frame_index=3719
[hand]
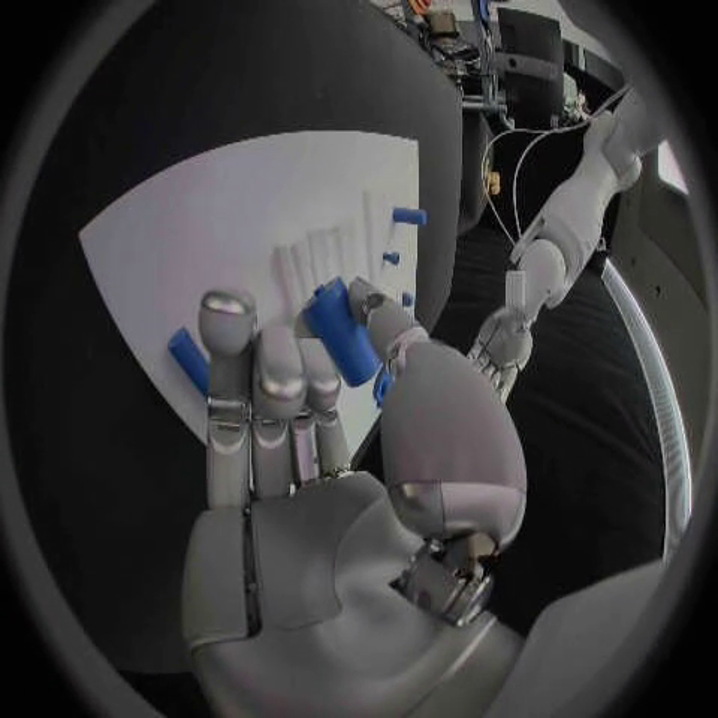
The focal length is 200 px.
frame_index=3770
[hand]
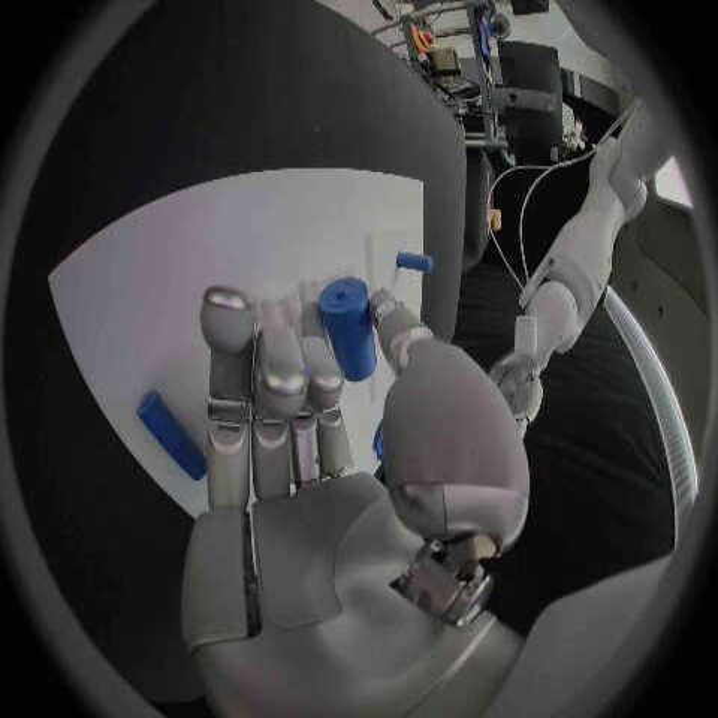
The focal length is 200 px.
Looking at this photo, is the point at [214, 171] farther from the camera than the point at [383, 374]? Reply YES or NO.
NO
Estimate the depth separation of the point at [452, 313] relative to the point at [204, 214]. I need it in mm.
540
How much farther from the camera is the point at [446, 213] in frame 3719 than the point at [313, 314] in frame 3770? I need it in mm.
287
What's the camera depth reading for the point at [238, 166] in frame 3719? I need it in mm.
93
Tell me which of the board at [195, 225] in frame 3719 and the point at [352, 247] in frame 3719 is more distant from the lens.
point at [352, 247] in frame 3719
